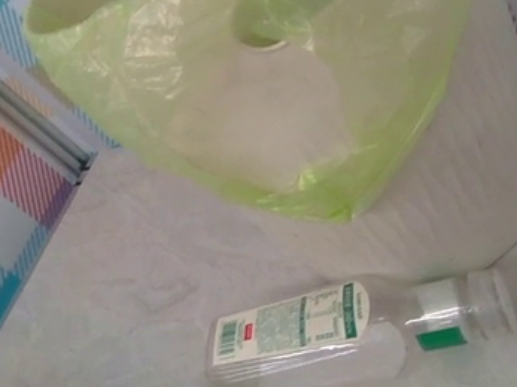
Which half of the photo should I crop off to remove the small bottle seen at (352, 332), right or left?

right

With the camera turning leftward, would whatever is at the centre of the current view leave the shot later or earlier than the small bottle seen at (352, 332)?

later

